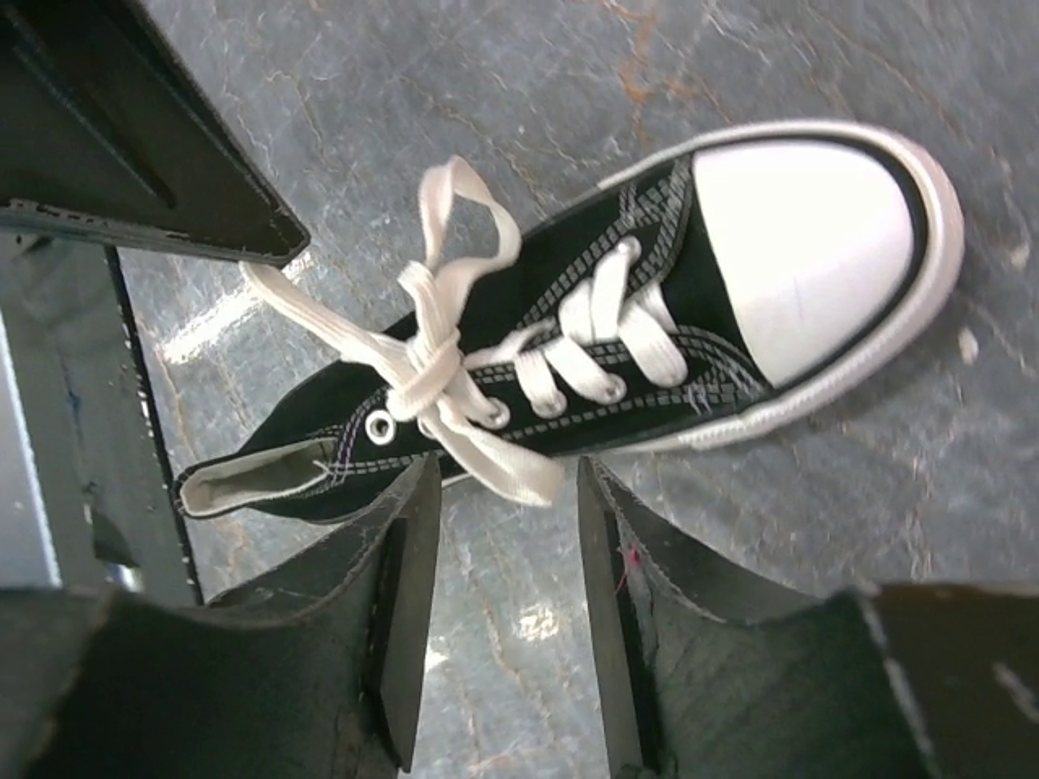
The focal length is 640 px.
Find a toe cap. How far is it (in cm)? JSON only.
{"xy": [806, 218], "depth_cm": 15.8}
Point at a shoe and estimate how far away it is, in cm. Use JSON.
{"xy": [737, 276], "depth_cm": 16.3}
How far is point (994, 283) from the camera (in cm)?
17.6
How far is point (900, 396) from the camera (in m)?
0.19
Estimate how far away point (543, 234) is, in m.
0.21
